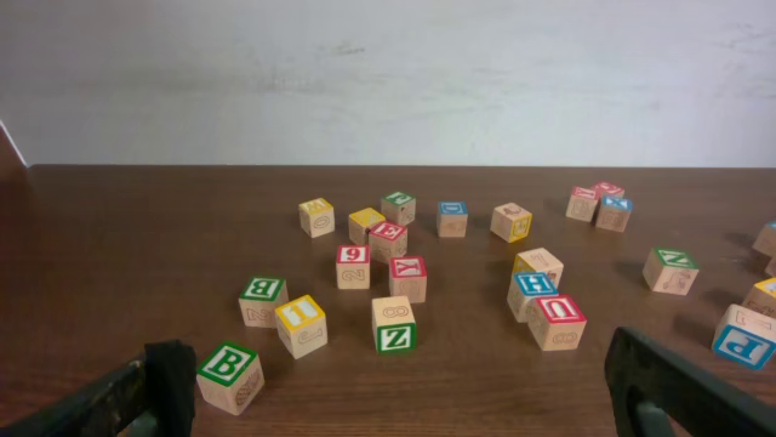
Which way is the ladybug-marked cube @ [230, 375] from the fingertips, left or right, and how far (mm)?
101 mm left, more or less.

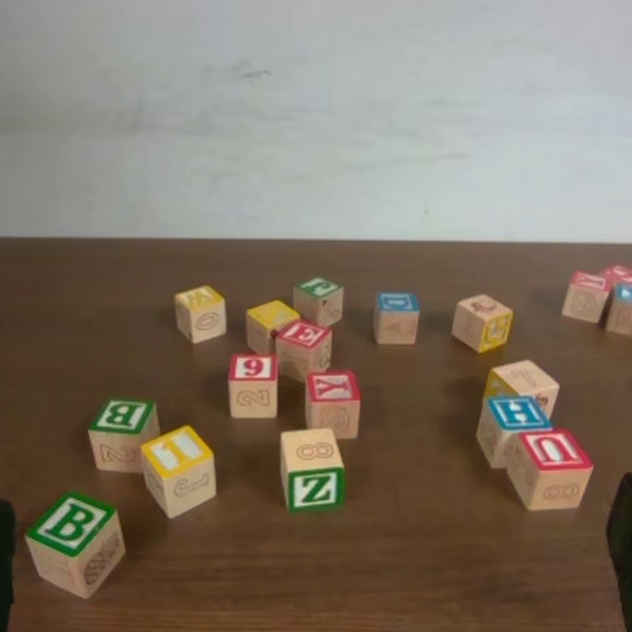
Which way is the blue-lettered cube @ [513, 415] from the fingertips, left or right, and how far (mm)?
128 mm right, more or less.

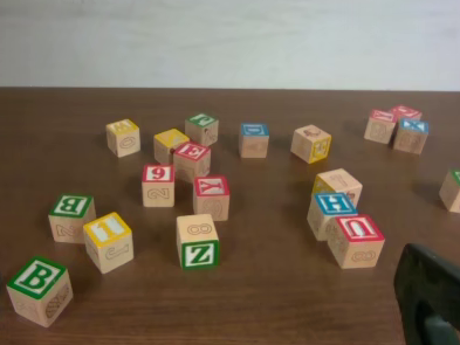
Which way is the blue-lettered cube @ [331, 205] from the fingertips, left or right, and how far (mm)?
128 mm right, more or less.

